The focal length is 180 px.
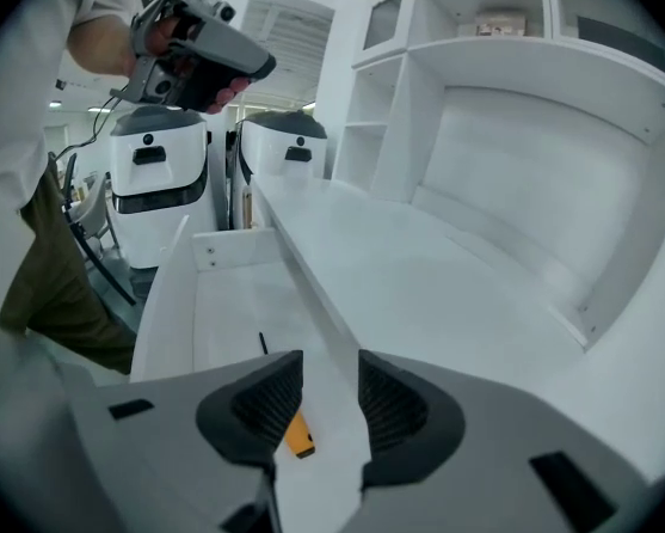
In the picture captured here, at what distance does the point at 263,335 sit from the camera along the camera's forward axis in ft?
0.820

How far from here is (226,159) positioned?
1.227 meters

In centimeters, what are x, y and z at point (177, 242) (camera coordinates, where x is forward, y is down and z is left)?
(21.4, -3.5, 22.6)

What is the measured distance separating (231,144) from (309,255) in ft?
4.472

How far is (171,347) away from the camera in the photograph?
0.462 ft

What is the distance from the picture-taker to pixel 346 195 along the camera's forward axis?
553mm

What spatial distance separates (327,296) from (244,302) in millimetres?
198

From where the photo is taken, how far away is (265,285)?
0.336m

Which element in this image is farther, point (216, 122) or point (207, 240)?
point (216, 122)

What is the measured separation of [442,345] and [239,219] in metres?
1.223

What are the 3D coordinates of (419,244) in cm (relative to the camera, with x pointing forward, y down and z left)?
(33.0, -4.3, -17.0)

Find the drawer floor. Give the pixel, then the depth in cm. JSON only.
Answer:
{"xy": [219, 290], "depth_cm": 29.8}

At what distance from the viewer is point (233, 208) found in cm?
114.1

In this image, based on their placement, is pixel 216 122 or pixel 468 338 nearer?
pixel 468 338

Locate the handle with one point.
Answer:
(299, 436)

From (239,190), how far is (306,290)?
1.005 meters

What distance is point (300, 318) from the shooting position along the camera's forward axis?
290 millimetres

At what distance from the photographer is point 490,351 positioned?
14.3cm

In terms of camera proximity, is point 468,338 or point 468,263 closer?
point 468,338
